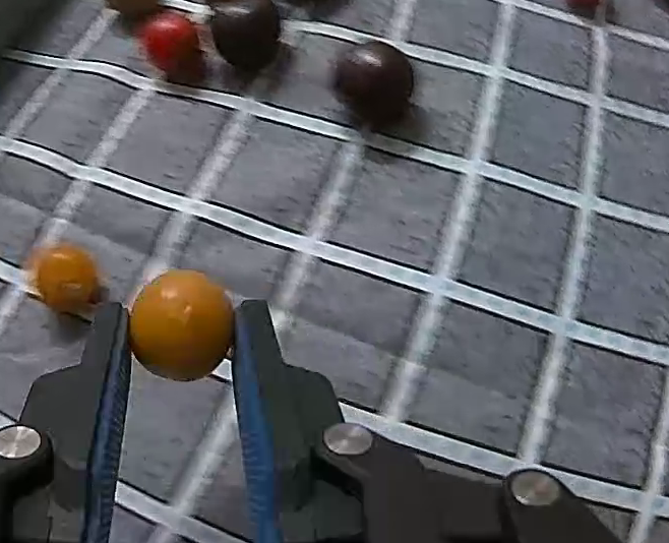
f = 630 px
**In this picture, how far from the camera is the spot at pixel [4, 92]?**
around 8.4 inches

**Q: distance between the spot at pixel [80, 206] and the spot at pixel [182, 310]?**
around 3.9 inches

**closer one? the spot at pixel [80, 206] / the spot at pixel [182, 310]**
the spot at pixel [182, 310]

